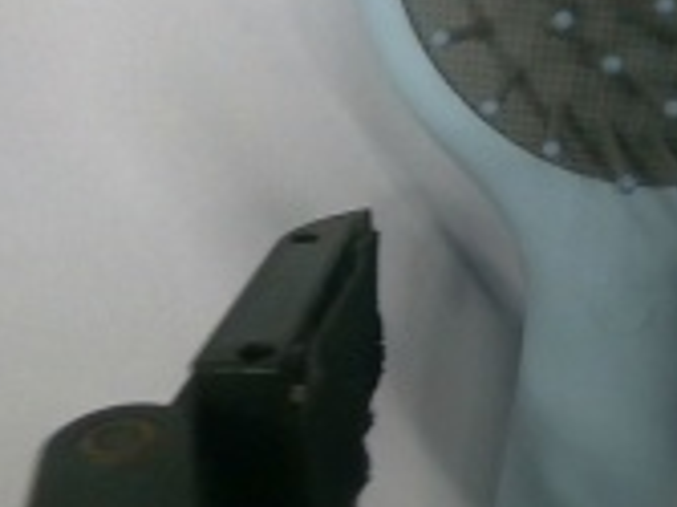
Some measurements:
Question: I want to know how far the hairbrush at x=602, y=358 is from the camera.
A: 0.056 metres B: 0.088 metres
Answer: B

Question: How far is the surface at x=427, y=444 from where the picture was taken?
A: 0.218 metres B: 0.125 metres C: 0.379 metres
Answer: B

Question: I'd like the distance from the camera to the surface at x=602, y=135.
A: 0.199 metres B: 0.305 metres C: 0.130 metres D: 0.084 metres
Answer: D

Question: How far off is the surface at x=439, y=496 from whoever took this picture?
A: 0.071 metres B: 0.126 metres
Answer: B

